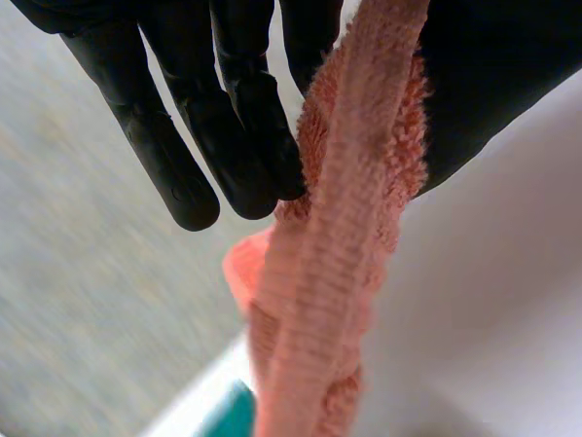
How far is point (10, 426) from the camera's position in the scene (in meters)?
0.511

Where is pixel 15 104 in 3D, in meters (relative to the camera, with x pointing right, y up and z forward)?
(-0.356, 0.147, 0.495)

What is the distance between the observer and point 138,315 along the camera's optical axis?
21.85 inches

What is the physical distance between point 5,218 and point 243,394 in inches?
15.42

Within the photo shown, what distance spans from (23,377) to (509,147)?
699mm

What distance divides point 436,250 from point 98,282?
17.67 inches

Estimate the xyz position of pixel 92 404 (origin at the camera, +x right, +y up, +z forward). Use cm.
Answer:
(-28.2, -26.6, 54.1)

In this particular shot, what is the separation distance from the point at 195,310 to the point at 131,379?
13.1cm

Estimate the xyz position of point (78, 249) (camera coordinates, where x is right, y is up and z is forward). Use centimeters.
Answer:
(-29.3, -4.3, 52.7)

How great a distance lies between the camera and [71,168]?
51.9 centimetres

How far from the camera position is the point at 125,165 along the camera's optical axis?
1.769 feet

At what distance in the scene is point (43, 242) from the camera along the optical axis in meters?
0.513

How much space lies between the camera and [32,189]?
50.6cm

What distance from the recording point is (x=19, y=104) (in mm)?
497

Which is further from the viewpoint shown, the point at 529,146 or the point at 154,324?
the point at 154,324

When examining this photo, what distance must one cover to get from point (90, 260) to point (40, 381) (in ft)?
0.579

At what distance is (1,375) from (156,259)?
0.803 ft

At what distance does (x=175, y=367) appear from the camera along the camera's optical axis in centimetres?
57.4

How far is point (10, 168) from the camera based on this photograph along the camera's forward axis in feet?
1.631

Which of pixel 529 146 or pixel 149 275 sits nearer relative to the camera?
pixel 529 146

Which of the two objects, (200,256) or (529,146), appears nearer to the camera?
(529,146)
